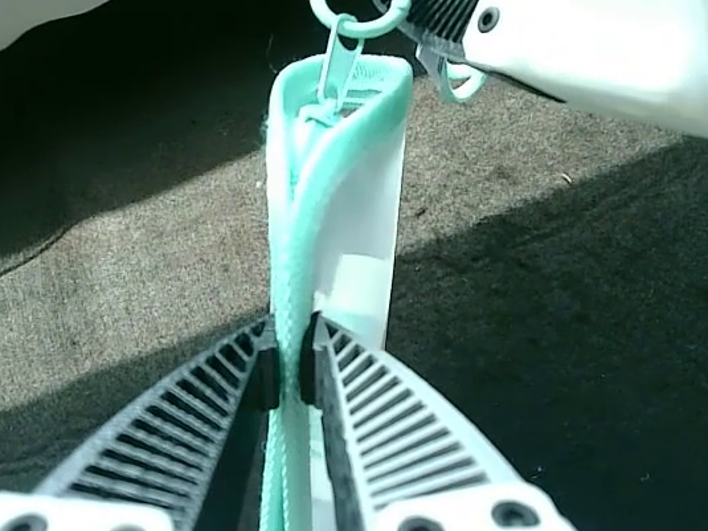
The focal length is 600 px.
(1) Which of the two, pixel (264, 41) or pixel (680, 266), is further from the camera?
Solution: pixel (264, 41)
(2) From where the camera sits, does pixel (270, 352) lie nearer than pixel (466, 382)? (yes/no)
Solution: yes
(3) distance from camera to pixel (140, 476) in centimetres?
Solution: 8.8 centimeters
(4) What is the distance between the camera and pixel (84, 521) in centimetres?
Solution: 7.3 centimeters
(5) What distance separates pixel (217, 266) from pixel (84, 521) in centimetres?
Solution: 31.5 centimeters
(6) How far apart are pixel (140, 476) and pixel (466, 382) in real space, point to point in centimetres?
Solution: 25.4 centimeters
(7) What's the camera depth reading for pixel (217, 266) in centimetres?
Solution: 38.2 centimeters
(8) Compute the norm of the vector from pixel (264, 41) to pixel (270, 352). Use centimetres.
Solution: 35.6 centimeters
